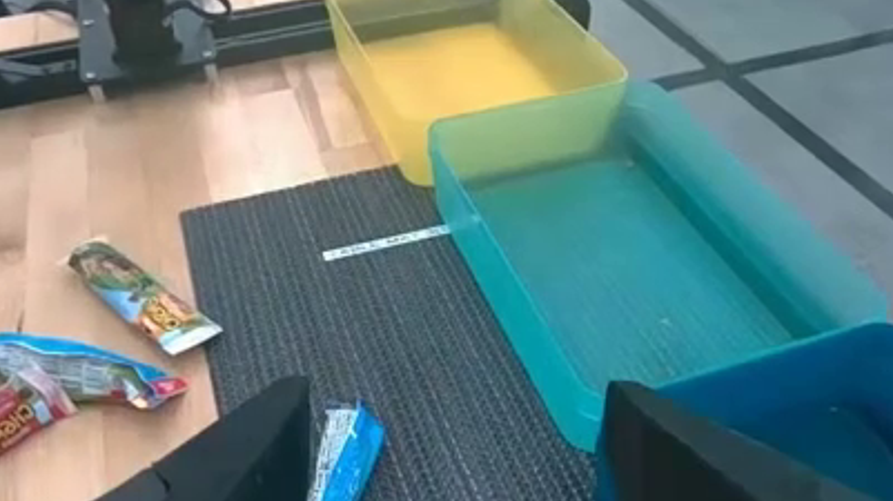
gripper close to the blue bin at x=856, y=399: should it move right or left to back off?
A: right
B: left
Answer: B
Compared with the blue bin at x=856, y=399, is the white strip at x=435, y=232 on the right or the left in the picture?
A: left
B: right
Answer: A
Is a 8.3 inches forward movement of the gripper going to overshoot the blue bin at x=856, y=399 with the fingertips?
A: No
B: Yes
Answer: A
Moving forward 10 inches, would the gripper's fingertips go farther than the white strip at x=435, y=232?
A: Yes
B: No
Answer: B
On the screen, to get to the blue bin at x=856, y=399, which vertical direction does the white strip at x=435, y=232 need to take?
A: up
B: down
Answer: B
